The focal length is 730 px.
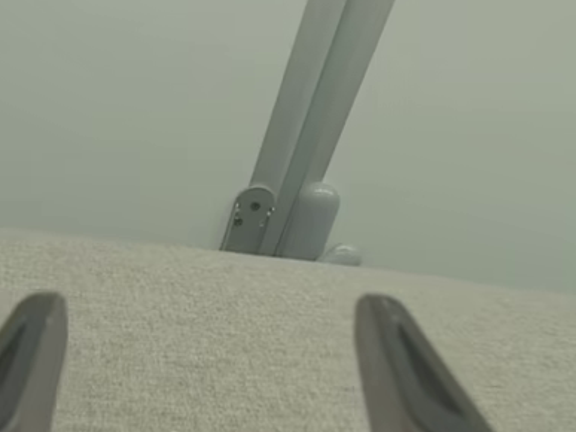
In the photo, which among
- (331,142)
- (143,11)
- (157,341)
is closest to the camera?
(157,341)

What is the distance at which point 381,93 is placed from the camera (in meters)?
0.634

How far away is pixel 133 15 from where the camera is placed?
53.1 centimetres

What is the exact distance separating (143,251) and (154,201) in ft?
1.135

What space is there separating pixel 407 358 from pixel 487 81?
598mm

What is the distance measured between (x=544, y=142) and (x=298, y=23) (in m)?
0.274

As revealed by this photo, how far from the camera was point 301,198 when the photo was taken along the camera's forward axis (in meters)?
0.667

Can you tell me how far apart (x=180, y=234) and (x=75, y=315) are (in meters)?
0.415

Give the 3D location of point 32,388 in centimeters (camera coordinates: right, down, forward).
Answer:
(-3.1, 2.1, 8.3)

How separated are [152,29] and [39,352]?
0.485 metres

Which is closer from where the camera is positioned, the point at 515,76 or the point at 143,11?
the point at 143,11

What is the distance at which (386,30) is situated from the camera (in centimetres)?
60.5

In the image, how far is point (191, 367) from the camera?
0.729 feet

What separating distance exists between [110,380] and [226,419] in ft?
0.117

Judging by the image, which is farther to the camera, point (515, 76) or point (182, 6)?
point (515, 76)

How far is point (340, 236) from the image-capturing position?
70.7 cm

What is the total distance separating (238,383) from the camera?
0.221 meters

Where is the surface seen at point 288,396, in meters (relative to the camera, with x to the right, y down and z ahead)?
(0.000, 0.056, 0.223)

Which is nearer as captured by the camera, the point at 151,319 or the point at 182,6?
the point at 151,319

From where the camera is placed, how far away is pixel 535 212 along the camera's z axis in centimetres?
75.3

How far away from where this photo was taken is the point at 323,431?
0.703 feet

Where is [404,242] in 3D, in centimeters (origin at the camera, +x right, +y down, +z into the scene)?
(11.2, 2.6, 73.1)

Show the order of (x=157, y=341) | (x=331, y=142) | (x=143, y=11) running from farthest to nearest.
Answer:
(x=331, y=142) > (x=143, y=11) > (x=157, y=341)
